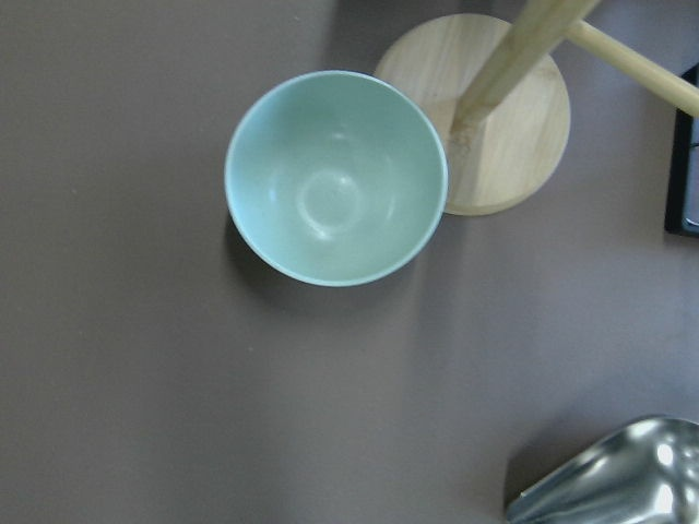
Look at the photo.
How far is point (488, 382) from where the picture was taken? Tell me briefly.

Approximately 39.0 cm.

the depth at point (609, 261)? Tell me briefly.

About 40.2 cm.

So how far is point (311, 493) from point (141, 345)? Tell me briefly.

Close to 17.1 cm.

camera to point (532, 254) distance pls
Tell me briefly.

Estimated at 40.0 cm.

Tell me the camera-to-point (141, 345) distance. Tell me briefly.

It's 38.5 cm away.

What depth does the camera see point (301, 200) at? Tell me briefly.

39.2 cm, roughly.

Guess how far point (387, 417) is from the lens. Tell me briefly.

38.6 cm from the camera.

